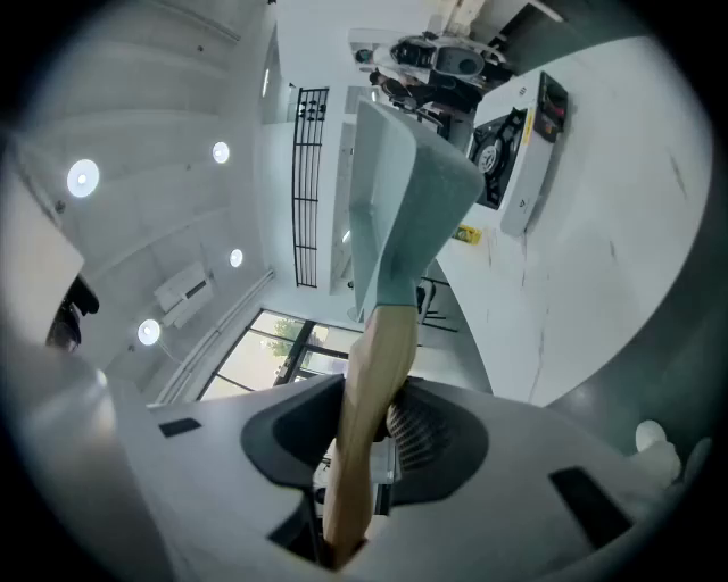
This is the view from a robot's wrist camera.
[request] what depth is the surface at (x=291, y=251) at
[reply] 5.395 m, roughly.
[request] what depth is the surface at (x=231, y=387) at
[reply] 3.180 m, roughly.
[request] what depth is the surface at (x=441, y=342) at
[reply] 2.006 m, roughly.
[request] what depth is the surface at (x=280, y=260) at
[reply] 5.658 m, roughly.
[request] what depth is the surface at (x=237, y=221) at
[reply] 4.241 m, roughly.
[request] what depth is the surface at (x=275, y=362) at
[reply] 4.039 m, roughly.
